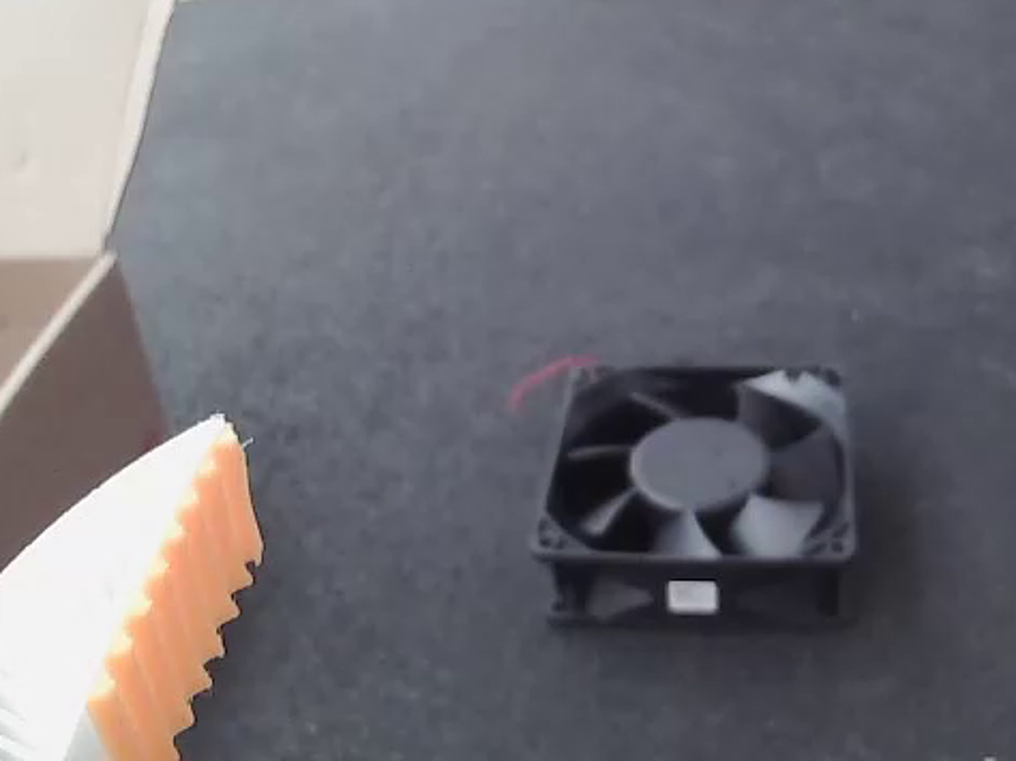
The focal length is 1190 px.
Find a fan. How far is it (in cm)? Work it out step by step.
Position in the image: (699, 487)
Opposite edges: (545, 494), (852, 494)
Apparent size = 852 - 545 = 307 px
Actual size: about 9.4 cm
Depth = focal length * actual size / apparent size = 1190 * 9.4 / 307 = 36.4 cm
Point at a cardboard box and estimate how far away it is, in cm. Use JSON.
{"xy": [65, 41], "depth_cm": 40.0}
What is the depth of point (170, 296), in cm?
53.0
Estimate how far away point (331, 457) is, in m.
0.42
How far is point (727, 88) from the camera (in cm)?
71.1
